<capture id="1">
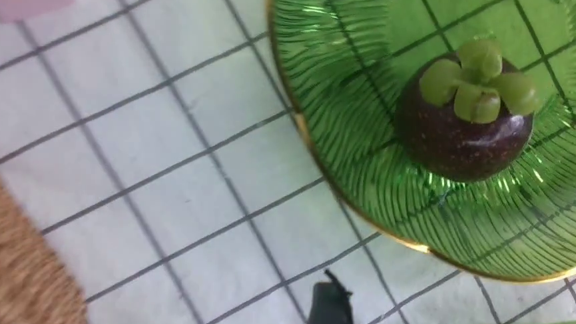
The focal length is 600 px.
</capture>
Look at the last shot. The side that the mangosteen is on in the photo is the right.
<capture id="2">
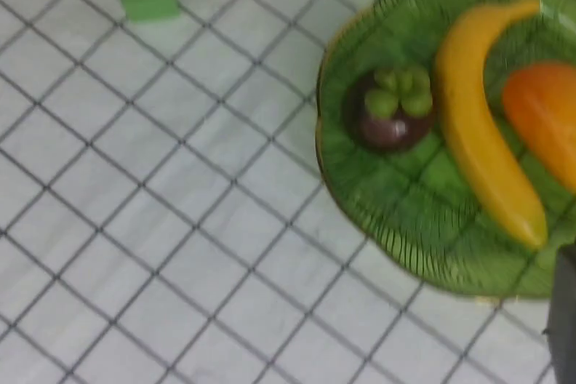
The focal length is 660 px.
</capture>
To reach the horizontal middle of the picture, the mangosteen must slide left.
